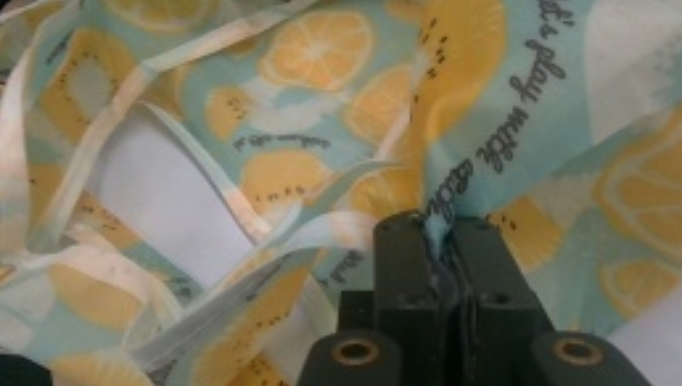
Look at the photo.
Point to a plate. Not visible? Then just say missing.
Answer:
missing
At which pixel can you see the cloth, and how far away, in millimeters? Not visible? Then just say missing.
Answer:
(617, 80), 102 millimeters
